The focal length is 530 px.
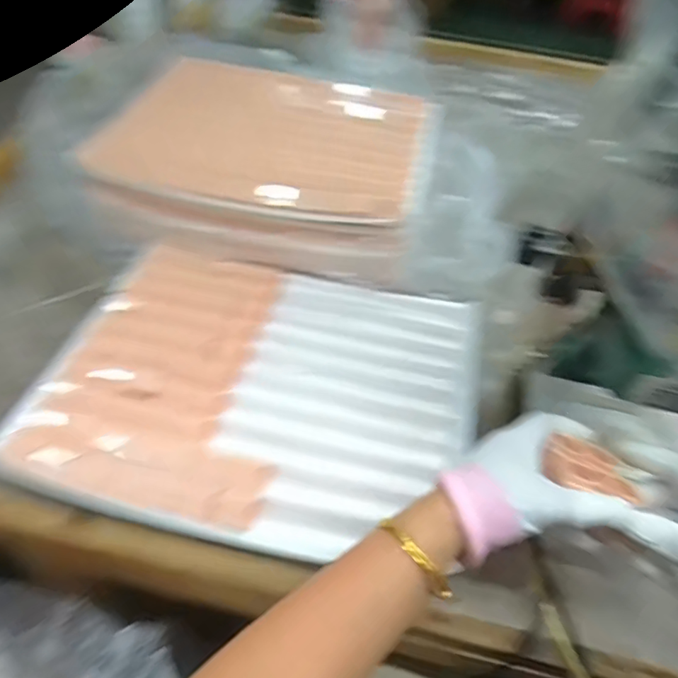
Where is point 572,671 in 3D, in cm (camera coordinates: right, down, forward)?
(16.5, 23.4, 37.3)

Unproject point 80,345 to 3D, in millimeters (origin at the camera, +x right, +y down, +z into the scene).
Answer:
(-249, 6, 509)

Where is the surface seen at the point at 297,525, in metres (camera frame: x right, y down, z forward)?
(-0.033, 0.150, 0.424)

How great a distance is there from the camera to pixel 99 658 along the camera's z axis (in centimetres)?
52.4

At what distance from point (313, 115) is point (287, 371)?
0.352 metres

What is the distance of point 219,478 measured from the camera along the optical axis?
434 millimetres

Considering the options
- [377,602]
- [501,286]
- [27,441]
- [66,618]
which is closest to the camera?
[377,602]

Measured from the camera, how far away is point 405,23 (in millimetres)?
1036

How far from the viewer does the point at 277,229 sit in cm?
60.3

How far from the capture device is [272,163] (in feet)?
2.133

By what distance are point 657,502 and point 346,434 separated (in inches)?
9.79

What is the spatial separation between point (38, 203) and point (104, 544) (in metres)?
0.442

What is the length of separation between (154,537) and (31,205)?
45.4 centimetres

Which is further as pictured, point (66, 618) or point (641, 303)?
point (66, 618)

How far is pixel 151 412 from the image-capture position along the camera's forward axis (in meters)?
0.469

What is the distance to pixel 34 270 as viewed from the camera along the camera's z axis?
2.119 ft

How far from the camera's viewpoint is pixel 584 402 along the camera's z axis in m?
0.507

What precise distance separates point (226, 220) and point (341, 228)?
5.29 inches

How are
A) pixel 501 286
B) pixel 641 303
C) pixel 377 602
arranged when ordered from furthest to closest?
pixel 501 286
pixel 641 303
pixel 377 602

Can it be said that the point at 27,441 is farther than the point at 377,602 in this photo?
Yes

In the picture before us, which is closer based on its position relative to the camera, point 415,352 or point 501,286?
point 415,352

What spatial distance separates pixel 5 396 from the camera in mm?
512

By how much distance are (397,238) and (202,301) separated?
22.0 centimetres
